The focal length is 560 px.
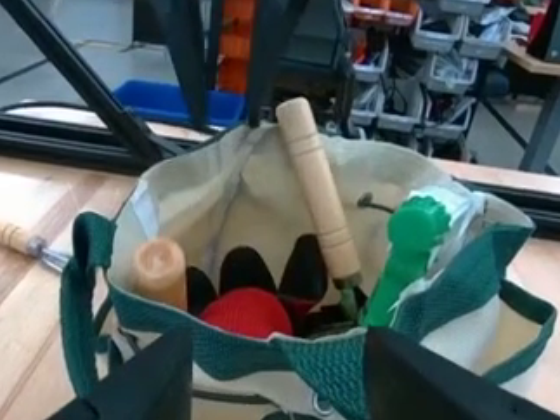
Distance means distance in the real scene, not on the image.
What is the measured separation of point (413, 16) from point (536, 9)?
0.378m

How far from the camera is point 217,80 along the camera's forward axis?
261.7 centimetres

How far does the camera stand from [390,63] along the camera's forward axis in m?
2.105

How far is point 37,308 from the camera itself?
0.346m

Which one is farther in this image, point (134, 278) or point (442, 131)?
point (442, 131)

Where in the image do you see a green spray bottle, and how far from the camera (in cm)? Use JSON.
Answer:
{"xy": [413, 250], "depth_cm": 16.6}

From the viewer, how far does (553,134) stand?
7.659 feet

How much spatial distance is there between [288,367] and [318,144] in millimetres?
158

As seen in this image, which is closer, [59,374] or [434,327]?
[434,327]

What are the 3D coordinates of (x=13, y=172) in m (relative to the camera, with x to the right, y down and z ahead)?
(-0.255, -0.036, 0.518)

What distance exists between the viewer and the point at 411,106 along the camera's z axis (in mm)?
2132

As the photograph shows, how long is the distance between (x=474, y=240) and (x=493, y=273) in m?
0.013

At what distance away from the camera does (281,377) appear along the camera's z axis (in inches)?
5.62

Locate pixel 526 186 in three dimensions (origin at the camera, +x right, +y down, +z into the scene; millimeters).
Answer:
(262, -24, 635)

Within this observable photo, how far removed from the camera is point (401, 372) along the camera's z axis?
0.088 metres

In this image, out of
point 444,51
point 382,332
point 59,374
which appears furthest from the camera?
point 444,51

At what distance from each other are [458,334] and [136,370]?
0.413ft

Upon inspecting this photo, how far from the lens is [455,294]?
0.576ft
